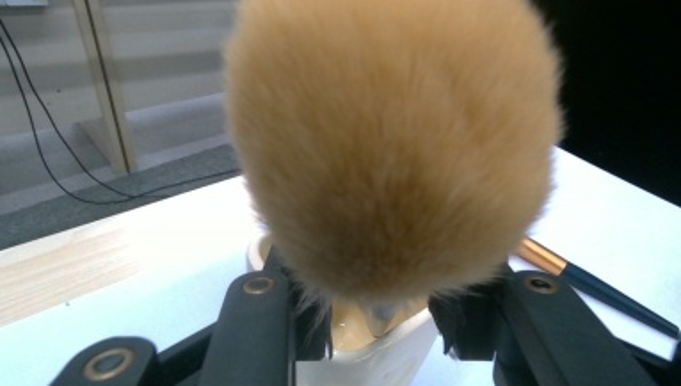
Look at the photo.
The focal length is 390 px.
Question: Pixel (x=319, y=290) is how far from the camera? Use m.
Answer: I'd estimate 0.067 m.

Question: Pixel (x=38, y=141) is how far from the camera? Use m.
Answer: I'd estimate 1.160 m.

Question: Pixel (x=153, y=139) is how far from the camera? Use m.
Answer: I'd estimate 1.467 m.

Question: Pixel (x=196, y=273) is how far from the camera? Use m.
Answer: I'd estimate 0.296 m.

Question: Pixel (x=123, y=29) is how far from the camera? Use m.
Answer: I'd estimate 1.162 m.

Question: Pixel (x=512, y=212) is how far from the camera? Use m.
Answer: I'd estimate 0.059 m.

